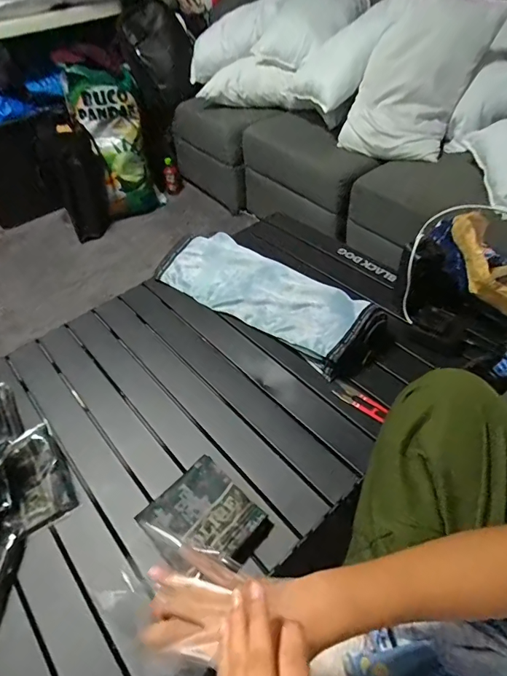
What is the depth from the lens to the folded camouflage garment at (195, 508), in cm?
52.4
